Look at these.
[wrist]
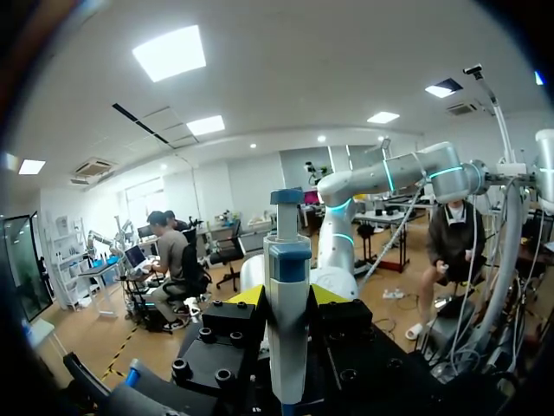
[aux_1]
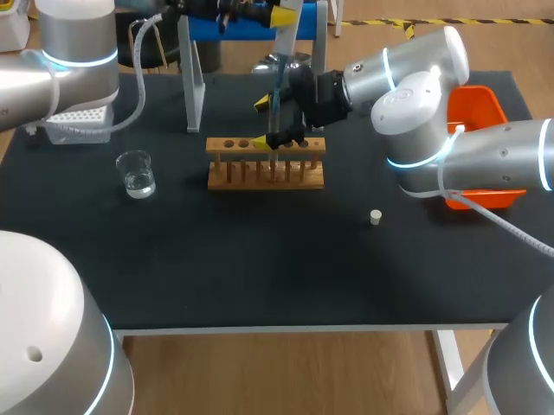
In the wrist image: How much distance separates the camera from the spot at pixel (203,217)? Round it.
16 feet
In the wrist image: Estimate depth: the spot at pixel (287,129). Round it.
12 feet
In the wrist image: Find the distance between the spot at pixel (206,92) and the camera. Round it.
6 feet
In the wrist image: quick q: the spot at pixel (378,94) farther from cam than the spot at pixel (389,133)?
no
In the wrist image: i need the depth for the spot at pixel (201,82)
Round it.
5 feet
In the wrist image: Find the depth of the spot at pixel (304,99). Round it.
8 feet
